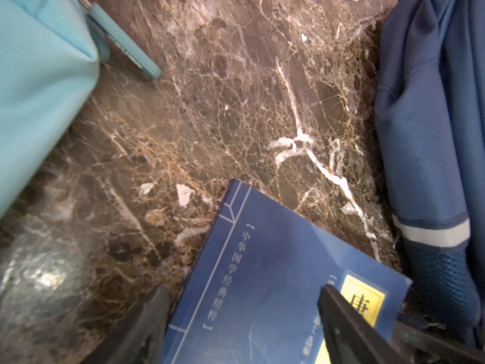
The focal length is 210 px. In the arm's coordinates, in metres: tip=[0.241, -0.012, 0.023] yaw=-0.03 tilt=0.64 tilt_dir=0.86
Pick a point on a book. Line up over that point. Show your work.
Book: at (245, 318)
Going straight down, the gripper lands at: (233, 289)
Offset right in the image ≈ 0.006 m
Offset up in the image ≈ -0.014 m
Image right, in the arm's axes = (cos(yaw), sin(yaw)) = (cos(-0.03), sin(-0.03)) = (1.000, -0.030)
Image up, in the arm's axes = (-sin(yaw), cos(yaw)) = (0.030, 1.000)
Move = offset right · image right + offset up · image up = 0.006 · (1.000, -0.030) + (-0.014) · (0.030, 1.000) = (0.006, -0.014) m
Target = tip + move = (0.241, -0.012) + (0.006, -0.014) = (0.247, -0.026) m
Length of the move = √(0.006² + (-0.014)²) = 0.015 m
Lined up already (within 0.02 m)? 0.015 < 0.02, so yes
